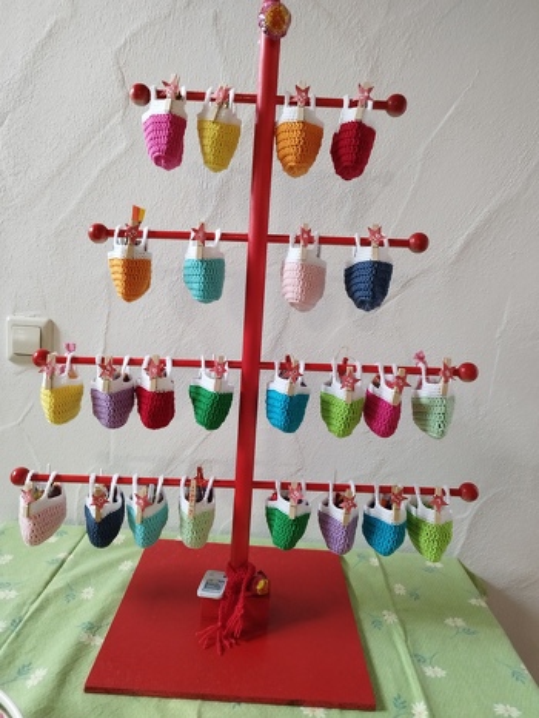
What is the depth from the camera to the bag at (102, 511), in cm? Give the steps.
Opposite edges: (97, 475), (97, 548)
True size across the line of sight ≈ 10.3 cm
Size in the image = 548 - 475 = 73 px
Focal length ≈ 520 px
Distance = focal length · true size / size in the image = 520 · 10.3 / 73 = 73.4 cm
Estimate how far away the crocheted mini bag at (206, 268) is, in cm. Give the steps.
Opposite edges: (203, 223), (198, 302)
True size across the line of sight ≈ 9.9 cm
Size in the image = √((203 - 198)² + (302 - 223)²) = 79 px
Distance = focal length · true size / size in the image = 520 · 9.9 / 79 = 65.2 cm
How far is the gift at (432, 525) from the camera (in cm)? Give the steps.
Opposite edges: (434, 488), (434, 563)
True size across the line of sight ≈ 10.8 cm
Size in the image = 563 - 488 = 75 px
Distance = focal length · true size / size in the image = 520 · 10.8 / 75 = 74.9 cm
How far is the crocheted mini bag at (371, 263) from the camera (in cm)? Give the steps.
Opposite edges: (378, 225), (360, 310)
True size across the line of sight ≈ 10.8 cm
Size in the image = √((378 - 360)² + (310 - 225)²) = 87 px
Distance = focal length · true size / size in the image = 520 · 10.8 / 87 = 64.6 cm
